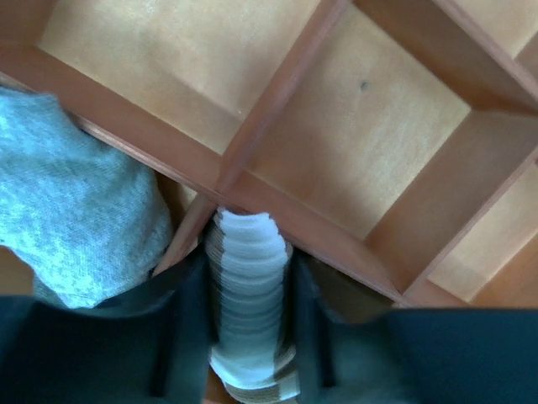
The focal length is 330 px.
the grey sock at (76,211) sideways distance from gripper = 2.1in left
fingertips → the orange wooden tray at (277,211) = 1.0in
